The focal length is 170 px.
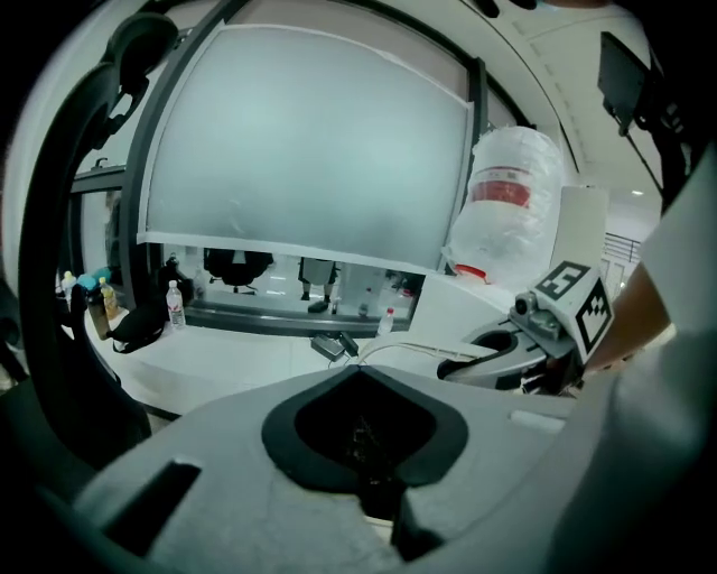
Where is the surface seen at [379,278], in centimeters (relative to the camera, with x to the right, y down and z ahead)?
(12.6, -2.9, 101.3)

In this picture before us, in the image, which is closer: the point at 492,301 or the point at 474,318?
the point at 492,301

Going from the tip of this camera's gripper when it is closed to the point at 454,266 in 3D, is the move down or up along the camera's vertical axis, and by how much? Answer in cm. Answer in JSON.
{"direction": "up", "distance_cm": 10.6}

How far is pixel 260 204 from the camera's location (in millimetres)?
593

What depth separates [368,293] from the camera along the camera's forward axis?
3.357 feet

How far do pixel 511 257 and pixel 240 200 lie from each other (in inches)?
37.12

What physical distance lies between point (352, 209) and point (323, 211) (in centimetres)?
12.8

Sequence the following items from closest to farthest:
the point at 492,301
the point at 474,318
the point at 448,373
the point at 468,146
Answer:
the point at 448,373 < the point at 492,301 < the point at 474,318 < the point at 468,146

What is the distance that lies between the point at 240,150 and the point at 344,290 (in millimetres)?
850

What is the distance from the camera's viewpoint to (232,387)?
0.418 meters

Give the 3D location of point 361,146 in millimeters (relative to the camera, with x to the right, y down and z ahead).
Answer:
(13, -604, 626)

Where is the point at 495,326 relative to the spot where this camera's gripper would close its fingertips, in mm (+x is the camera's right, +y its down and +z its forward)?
(162, 1, 63)

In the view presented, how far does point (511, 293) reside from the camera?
0.335m

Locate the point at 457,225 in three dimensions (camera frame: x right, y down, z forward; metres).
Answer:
(0.306, -0.177, 0.464)

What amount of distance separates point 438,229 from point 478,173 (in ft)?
1.649

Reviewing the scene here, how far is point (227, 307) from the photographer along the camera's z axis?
2.423 feet

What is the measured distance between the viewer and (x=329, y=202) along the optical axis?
0.673 metres

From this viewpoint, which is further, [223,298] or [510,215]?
[223,298]

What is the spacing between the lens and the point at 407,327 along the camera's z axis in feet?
3.205

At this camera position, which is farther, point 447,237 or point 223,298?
point 447,237

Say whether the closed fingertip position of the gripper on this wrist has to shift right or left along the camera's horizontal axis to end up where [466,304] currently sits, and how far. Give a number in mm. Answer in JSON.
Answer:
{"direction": "right", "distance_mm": 258}

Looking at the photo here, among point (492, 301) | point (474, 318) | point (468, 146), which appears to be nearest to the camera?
point (492, 301)

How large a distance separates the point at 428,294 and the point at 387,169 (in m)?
0.598

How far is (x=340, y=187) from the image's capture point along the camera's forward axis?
66.5 centimetres

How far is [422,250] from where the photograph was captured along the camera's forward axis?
0.884 metres

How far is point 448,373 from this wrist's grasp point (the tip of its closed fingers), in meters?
0.097

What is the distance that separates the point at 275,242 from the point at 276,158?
0.349 metres
